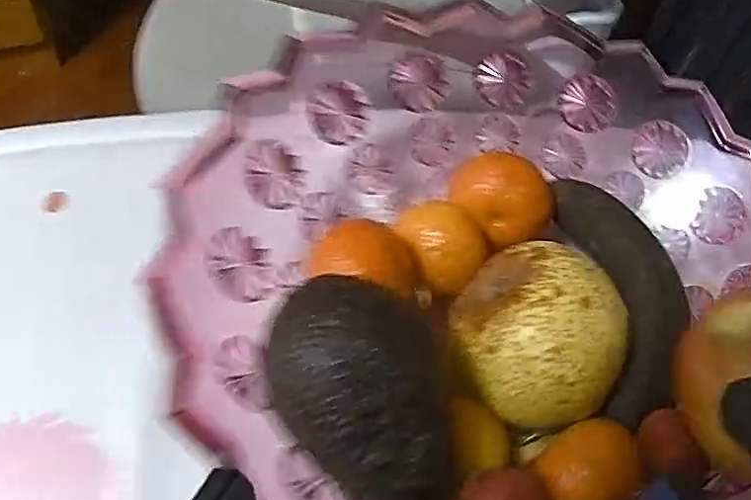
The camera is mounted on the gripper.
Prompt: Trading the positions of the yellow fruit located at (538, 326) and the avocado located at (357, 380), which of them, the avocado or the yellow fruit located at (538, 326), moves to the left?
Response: the yellow fruit

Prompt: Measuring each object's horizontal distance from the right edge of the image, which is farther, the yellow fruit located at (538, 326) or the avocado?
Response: the avocado

